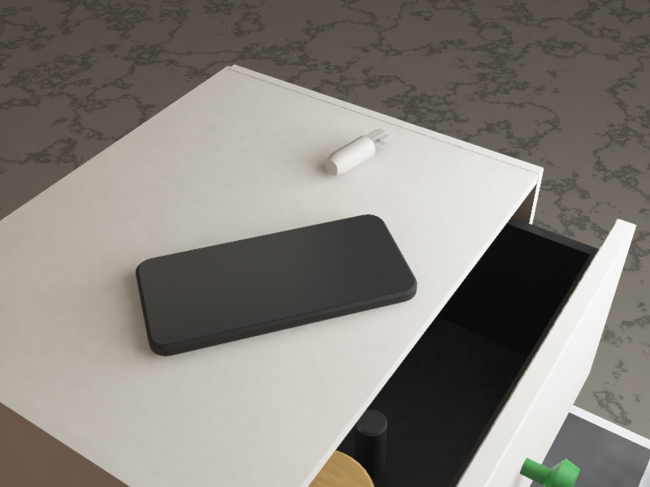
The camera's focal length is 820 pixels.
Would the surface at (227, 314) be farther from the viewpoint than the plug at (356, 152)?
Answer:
No
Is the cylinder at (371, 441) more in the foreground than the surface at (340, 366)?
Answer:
No
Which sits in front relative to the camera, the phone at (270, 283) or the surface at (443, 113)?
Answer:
phone at (270, 283)
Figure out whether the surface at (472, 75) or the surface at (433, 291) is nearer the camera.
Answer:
surface at (433, 291)
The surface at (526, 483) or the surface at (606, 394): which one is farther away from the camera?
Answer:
surface at (606, 394)
